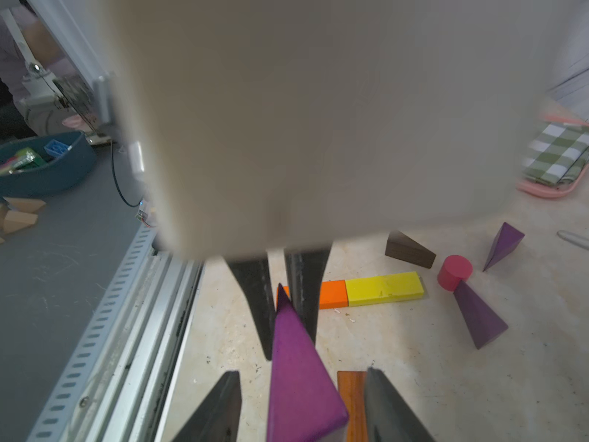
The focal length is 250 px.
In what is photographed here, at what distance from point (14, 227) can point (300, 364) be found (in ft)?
2.387

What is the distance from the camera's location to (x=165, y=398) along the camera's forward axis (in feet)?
0.890

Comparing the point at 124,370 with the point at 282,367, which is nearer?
the point at 282,367

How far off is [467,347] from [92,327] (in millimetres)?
469

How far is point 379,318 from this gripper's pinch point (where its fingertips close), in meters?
0.219

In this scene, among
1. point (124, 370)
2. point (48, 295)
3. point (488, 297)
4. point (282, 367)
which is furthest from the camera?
point (48, 295)

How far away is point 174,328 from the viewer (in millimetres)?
321

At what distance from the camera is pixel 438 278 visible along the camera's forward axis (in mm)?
290

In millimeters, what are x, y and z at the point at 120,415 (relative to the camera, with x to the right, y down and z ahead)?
(-188, 197, 265)

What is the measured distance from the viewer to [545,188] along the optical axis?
0.357 metres

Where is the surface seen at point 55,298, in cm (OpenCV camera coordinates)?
(-36.9, 11.2, 39.2)

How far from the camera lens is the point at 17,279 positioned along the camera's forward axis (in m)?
0.438

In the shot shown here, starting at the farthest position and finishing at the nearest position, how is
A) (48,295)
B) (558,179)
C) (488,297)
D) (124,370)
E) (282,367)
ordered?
(48,295) > (558,179) > (124,370) > (488,297) > (282,367)

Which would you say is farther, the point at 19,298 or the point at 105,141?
the point at 105,141

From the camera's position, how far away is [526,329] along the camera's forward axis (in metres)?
0.246

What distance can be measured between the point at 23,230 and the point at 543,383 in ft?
2.817

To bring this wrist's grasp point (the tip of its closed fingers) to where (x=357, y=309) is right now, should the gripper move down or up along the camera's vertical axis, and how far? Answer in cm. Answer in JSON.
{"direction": "down", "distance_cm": 4.5}

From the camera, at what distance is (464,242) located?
32.8 centimetres

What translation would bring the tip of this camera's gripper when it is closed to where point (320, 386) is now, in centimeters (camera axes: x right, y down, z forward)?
(0.4, -0.8, -1.8)

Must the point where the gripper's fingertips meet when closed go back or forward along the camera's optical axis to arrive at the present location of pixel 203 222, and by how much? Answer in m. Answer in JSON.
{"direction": "back", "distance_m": 0.055}

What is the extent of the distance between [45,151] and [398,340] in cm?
92.0

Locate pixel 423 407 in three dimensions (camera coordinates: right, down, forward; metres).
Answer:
(0.122, 0.164, 0.219)

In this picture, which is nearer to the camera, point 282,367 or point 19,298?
point 282,367

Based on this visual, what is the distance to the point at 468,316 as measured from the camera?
0.255 metres

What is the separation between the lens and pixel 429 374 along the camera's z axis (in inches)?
9.27

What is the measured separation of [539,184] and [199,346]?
0.531 metres

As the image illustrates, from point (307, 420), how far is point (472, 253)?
1.120ft
